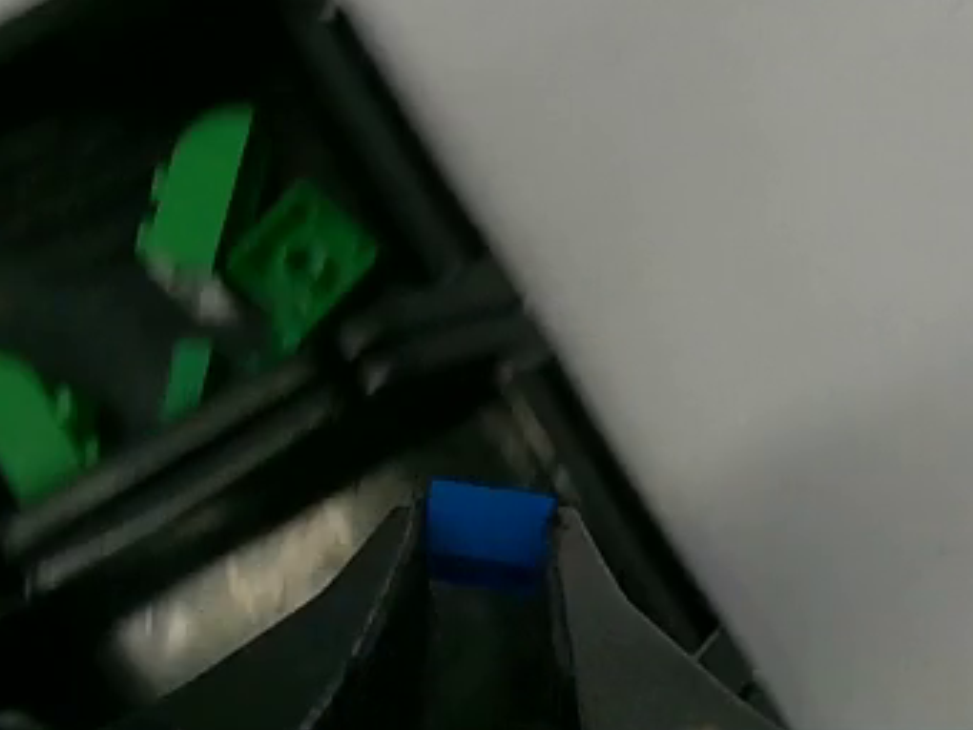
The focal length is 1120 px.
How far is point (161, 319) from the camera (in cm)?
33.9
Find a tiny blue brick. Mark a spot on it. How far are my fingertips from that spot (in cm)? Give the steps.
Where the fingertips would meet: at (486, 524), depth ≈ 14.9 cm
Tiny blue brick: at (482, 528), depth ≈ 14.6 cm
Forward = object depth − fingertip depth = 14.6 − 14.9 = -0.3 cm
Right of the fingertips ≈ 0.0 cm
Down from the fingertips ≈ 0.0 cm
Distance = √(forward² + right² + down²) = √((-0.3)² + 0.0² + 0.0²) = 0.3 cm
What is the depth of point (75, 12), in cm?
27.4
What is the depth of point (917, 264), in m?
0.352
